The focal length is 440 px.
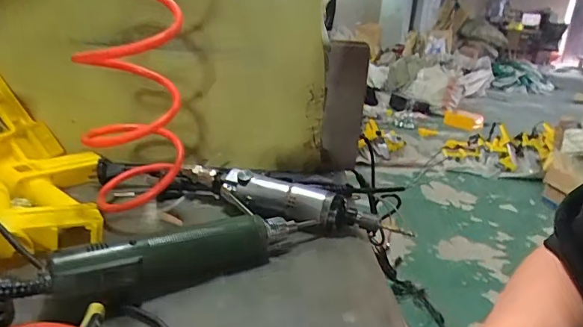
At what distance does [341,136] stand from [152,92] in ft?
0.900

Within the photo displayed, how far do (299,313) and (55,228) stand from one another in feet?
0.769

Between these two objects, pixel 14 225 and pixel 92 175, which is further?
pixel 92 175

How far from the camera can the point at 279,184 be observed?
507 millimetres

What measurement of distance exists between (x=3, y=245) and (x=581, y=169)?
106.50 inches

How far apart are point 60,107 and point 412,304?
1347 mm

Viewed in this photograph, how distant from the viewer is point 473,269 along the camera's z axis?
1864 millimetres

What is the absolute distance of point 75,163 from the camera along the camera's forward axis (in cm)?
57.0

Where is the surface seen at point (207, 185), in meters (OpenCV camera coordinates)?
(-0.101, 0.027, 0.533)

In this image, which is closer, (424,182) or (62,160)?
(62,160)

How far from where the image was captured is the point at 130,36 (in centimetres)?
71.0

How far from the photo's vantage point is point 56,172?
1.773ft

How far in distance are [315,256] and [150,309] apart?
0.546 ft

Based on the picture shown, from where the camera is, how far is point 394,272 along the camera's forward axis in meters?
1.736

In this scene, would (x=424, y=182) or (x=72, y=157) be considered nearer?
(x=72, y=157)

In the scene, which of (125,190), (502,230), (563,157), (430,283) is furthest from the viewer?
(563,157)

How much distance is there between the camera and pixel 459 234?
2.142m

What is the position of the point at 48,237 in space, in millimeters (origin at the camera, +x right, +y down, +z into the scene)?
(-221, 67, 402)

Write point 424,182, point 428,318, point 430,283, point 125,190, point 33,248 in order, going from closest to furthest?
point 33,248, point 125,190, point 428,318, point 430,283, point 424,182

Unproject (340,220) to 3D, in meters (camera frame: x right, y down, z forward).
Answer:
(0.053, 0.061, 0.475)

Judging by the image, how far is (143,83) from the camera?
577 mm

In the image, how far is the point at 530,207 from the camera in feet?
8.416

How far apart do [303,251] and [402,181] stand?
2480 mm
